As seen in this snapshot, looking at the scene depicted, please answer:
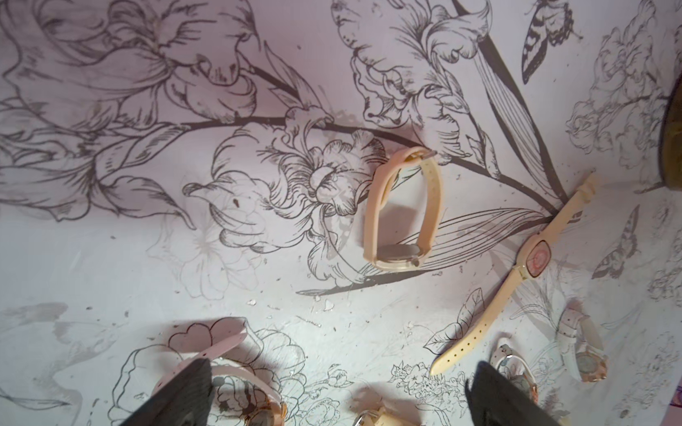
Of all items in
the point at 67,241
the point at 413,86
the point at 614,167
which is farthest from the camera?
the point at 614,167

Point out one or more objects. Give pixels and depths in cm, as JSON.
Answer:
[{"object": "square dial", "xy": [537, 256], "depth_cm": 23.5}, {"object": "buckled cream watch", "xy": [401, 210], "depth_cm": 18.3}]

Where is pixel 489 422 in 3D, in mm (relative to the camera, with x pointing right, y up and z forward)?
(46, -60, 82)

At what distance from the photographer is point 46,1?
0.346 ft

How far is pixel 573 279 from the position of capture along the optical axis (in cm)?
27.9

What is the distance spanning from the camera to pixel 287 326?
0.168 m

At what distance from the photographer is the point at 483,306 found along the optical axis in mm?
234

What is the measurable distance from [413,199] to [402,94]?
2.46 inches

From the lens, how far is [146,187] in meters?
0.128

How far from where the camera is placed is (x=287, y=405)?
7.06 inches

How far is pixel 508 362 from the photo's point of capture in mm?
245

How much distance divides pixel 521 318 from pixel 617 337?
0.208 metres

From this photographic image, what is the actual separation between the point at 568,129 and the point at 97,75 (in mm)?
312

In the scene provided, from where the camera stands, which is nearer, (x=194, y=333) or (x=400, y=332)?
(x=194, y=333)

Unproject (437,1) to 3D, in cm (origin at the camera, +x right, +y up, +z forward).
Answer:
(5.7, 11.6, 16.5)

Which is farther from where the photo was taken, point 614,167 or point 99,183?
point 614,167

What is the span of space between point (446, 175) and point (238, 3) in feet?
0.494

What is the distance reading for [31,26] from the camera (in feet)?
0.346
